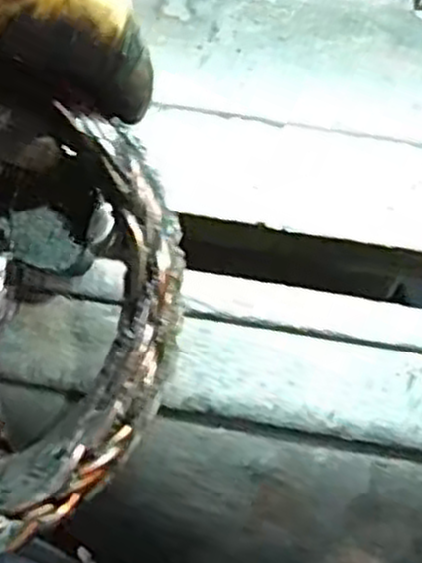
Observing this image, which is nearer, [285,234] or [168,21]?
[285,234]

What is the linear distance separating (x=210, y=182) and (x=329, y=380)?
0.279ft

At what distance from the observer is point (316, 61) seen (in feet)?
1.135

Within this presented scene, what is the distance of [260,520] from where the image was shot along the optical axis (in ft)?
1.058

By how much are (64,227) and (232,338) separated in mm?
85

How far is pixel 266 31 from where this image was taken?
35.5 centimetres

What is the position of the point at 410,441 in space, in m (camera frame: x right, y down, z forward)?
(0.070, 0.054, 0.299)

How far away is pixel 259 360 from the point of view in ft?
0.985

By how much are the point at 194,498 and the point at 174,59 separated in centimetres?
17.8

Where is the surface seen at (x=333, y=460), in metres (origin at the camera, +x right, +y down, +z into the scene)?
(0.043, 0.061, 0.302)

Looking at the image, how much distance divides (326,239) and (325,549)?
118 mm

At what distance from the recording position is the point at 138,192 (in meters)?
0.186

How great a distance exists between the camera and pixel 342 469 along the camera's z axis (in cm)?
30.3

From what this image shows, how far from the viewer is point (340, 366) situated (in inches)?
11.81

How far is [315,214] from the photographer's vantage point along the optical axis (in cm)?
30.8

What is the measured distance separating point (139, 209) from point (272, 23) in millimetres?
207

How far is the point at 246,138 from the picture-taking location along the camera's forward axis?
316 mm

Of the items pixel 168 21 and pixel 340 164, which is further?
pixel 168 21

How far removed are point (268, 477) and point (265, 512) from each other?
18 mm

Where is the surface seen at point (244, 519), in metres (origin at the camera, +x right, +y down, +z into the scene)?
(0.012, 0.088, 0.322)
